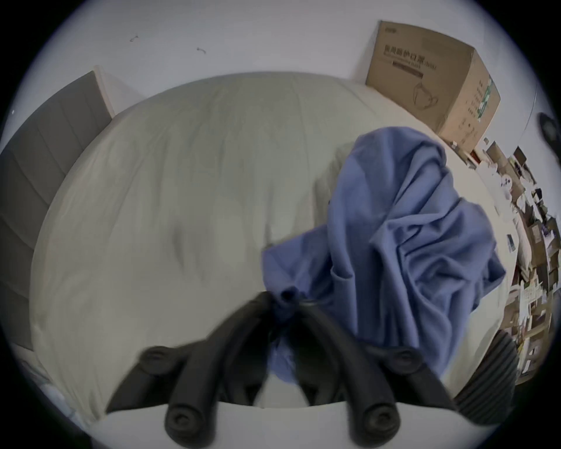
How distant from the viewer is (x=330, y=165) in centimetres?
19.8

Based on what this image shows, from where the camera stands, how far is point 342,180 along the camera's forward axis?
0.164m

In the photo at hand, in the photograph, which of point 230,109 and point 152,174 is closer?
point 152,174

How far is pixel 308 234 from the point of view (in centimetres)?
14.8

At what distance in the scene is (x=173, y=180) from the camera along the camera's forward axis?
0.175m

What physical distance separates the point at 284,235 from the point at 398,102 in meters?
0.943

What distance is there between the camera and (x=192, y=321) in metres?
0.104

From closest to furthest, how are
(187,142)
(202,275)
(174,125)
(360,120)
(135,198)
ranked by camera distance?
(202,275), (135,198), (187,142), (174,125), (360,120)

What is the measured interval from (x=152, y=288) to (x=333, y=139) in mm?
300

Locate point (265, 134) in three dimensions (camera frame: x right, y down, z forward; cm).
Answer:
(-2.3, -13.7, 22.7)

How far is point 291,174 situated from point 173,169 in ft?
0.518

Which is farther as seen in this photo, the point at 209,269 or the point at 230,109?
the point at 230,109

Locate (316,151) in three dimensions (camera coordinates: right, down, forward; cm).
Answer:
(4.9, -10.2, 21.2)

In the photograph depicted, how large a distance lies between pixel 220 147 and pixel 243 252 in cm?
16.1

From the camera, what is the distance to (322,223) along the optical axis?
0.156 metres

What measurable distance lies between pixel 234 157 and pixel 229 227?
0.333 ft

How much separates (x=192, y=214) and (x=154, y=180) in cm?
9.7

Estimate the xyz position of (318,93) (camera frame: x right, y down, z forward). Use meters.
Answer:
(0.110, -0.385, 0.379)

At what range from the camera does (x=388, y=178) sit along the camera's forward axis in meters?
0.169

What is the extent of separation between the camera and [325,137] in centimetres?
23.4

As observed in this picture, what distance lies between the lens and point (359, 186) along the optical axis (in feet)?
0.558

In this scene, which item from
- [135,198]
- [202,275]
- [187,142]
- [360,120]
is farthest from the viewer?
[360,120]

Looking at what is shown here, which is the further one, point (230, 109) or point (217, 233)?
point (230, 109)
